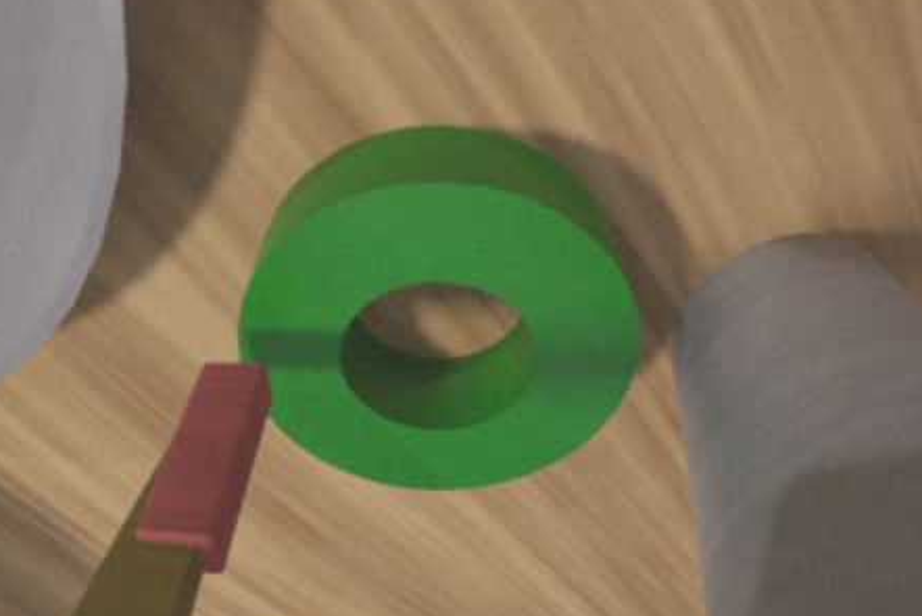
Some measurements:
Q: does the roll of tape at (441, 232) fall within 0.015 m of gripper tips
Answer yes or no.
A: No.
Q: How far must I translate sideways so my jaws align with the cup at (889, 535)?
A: Right by 1.5 in.
